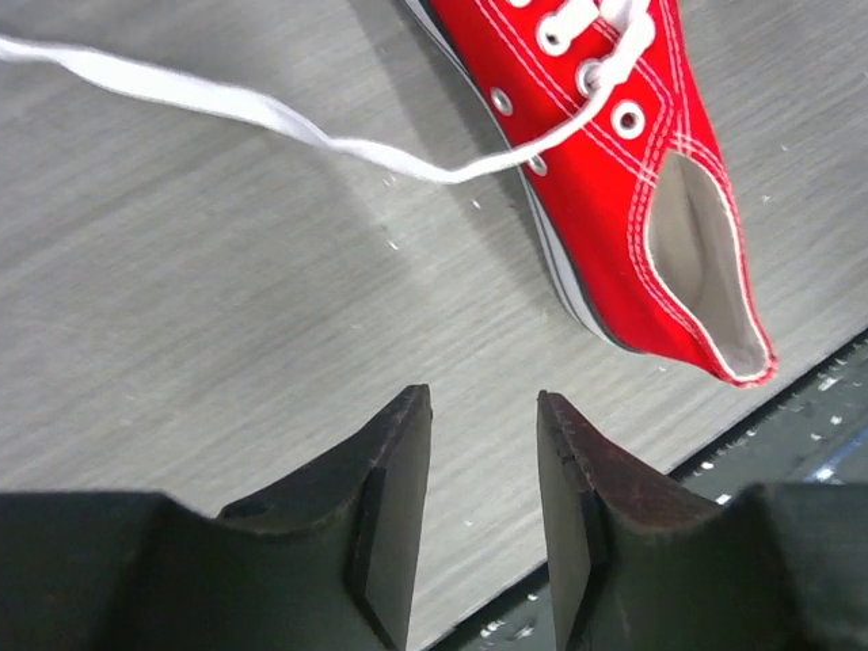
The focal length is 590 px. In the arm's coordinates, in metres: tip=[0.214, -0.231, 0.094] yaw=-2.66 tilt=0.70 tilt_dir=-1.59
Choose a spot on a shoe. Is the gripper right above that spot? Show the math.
Shoe: at (628, 189)
Going straight down, the gripper lands at: (400, 320)
Gap right in the picture ≈ 0.053 m
Gap up in the picture ≈ 0.050 m
Picture right, in the arm's axes = (cos(yaw), sin(yaw)) = (cos(-2.66), sin(-2.66)) = (-0.886, -0.463)
Picture up, in the arm's axes = (-sin(yaw), cos(yaw)) = (0.463, -0.886)
Move = gap right × picture right + gap up × picture up = 0.053 × (-0.886, -0.463) + 0.050 × (0.463, -0.886) = (-0.024, -0.069) m
Target = tip + move = (0.214, -0.231) + (-0.024, -0.069) = (0.190, -0.300) m
Distance to move = √((-0.024)² + (-0.069)²) = 0.073 m
Lined up (within 0.02 m)? 0.073 ≥ 0.02, so no
